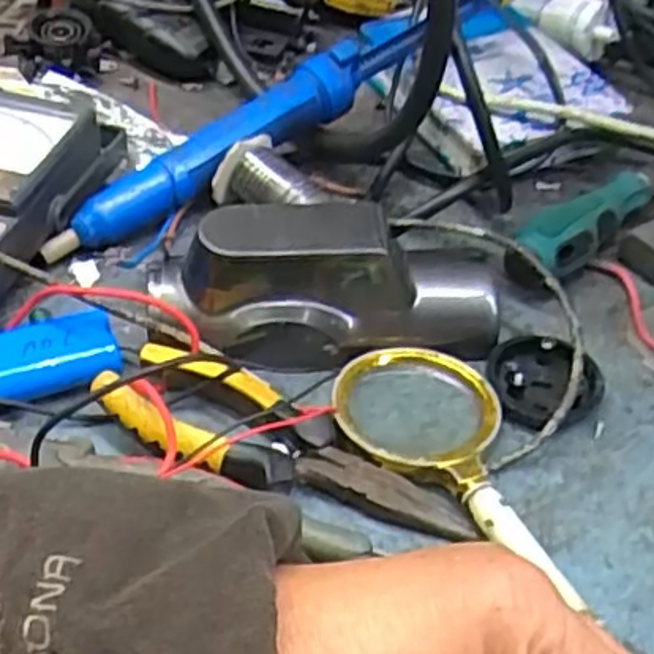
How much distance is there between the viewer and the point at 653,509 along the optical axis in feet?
1.235

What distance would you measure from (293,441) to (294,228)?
0.095m

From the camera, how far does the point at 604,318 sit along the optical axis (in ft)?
1.498

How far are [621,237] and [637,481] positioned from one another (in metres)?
0.145

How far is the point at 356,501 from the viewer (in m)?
0.362

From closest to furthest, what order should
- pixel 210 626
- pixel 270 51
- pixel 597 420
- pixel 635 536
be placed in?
pixel 210 626, pixel 635 536, pixel 597 420, pixel 270 51

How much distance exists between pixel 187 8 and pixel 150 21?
0.080 ft

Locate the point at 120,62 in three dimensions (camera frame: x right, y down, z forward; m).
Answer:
(-0.133, -0.170, 0.598)

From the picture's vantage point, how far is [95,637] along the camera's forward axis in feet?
0.695

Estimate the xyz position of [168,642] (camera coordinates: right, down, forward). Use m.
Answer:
(-0.038, 0.075, 0.213)

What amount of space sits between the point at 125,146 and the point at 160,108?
0.246 feet

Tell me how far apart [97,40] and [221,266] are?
0.262 meters

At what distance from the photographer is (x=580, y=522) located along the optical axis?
36.9 centimetres

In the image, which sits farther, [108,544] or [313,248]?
[313,248]

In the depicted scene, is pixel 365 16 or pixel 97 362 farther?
pixel 365 16

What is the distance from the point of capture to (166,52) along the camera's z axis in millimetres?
583

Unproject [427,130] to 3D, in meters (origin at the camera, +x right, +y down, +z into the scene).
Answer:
(0.055, -0.110, 0.538)

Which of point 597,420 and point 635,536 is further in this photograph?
point 597,420

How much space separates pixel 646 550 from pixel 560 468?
46 mm

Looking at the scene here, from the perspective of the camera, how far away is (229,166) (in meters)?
0.473

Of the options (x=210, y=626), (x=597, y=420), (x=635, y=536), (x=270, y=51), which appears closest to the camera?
(x=210, y=626)

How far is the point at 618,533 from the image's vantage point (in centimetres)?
36.7

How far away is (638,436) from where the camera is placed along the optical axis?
1.324ft
